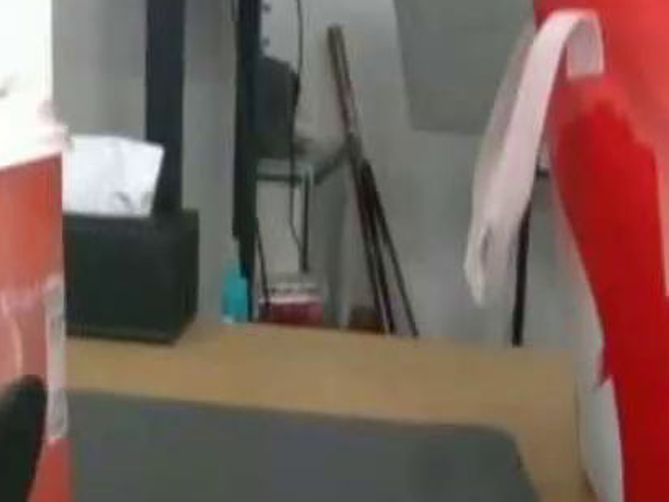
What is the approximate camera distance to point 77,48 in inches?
38.50

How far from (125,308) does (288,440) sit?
28.3 cm

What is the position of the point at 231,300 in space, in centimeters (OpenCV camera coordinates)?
(-16.4, 5.9, 125.1)

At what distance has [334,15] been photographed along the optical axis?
129.58 inches

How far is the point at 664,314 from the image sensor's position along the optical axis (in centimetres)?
37.3

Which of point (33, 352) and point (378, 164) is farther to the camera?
point (378, 164)

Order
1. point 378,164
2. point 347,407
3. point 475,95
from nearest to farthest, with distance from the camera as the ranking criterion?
point 347,407 < point 475,95 < point 378,164

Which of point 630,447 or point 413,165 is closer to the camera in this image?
point 630,447

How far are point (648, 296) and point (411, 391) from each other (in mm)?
403

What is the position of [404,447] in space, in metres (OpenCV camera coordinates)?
(0.055, 0.117, 0.630)

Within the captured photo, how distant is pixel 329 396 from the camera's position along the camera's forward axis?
73.9cm

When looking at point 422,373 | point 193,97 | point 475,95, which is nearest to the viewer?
point 422,373

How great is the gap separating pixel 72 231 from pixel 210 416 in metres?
0.260

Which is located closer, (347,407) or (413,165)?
(347,407)

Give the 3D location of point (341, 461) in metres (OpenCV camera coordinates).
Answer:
(0.004, 0.119, 0.592)

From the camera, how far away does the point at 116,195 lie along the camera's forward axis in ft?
2.847

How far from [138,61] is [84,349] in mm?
437

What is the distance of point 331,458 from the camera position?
1.959 ft

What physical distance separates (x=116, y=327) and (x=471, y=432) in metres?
0.386

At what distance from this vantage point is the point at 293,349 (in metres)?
0.870

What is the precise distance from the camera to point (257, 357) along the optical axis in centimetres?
83.2

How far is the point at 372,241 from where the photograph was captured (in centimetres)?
334.6

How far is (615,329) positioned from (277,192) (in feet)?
5.642
